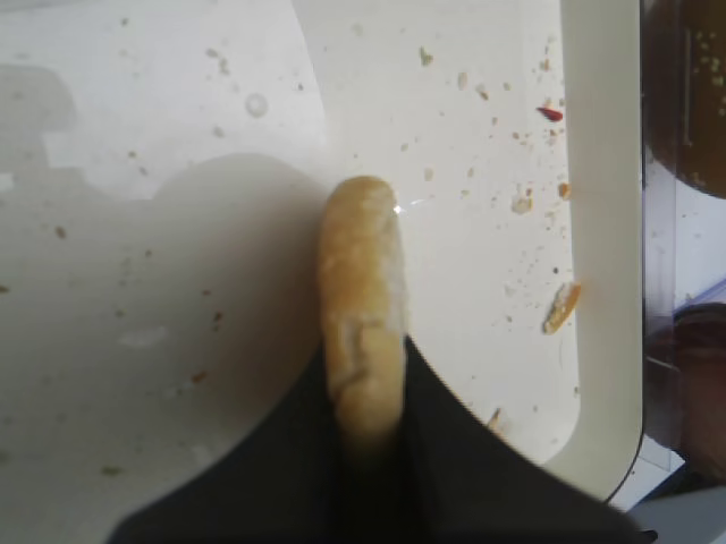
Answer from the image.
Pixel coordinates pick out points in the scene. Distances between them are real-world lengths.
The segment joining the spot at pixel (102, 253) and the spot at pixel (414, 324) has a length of 9.8 centimeters.
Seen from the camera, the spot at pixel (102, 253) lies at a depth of 13.1 centimeters.
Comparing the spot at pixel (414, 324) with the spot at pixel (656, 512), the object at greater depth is the spot at pixel (656, 512).
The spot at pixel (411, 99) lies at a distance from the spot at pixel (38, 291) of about 11.1 centimeters.
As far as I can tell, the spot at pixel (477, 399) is 20.9 centimeters from the camera.
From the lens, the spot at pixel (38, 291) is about 12.5 centimeters away.
